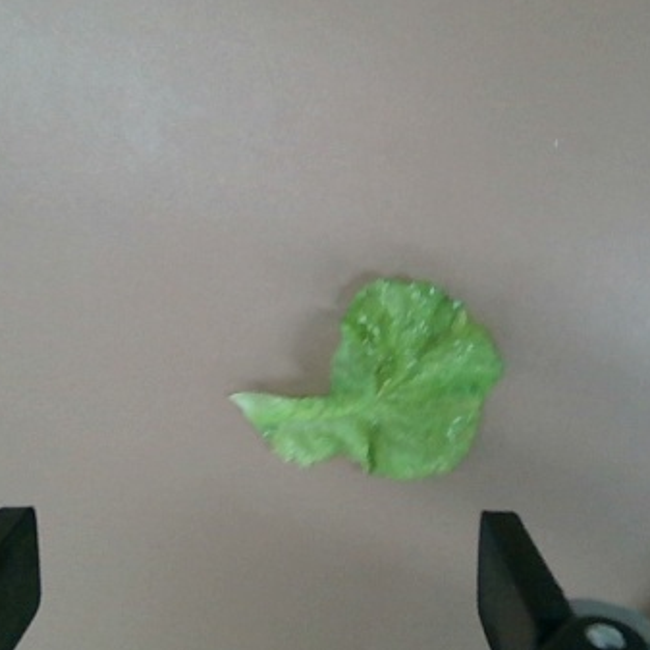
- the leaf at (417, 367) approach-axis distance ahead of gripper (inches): 12.2
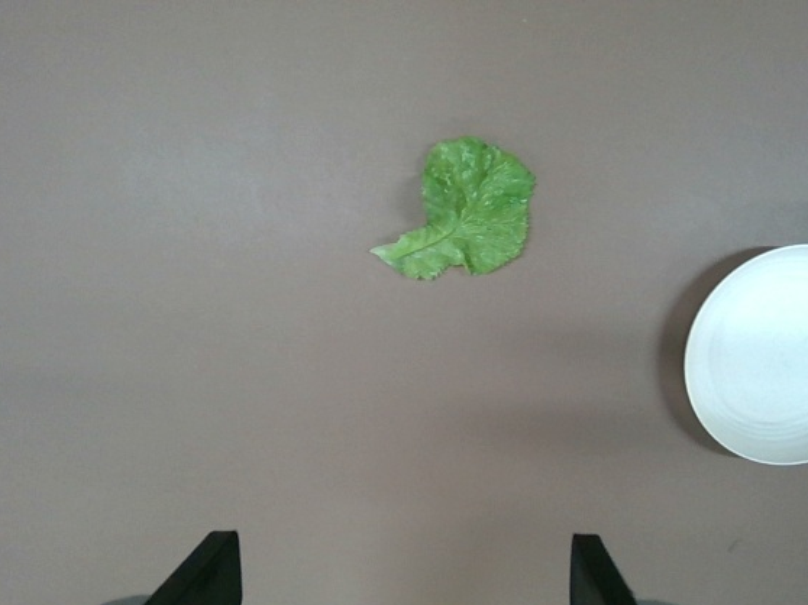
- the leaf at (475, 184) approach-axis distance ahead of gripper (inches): 15.6
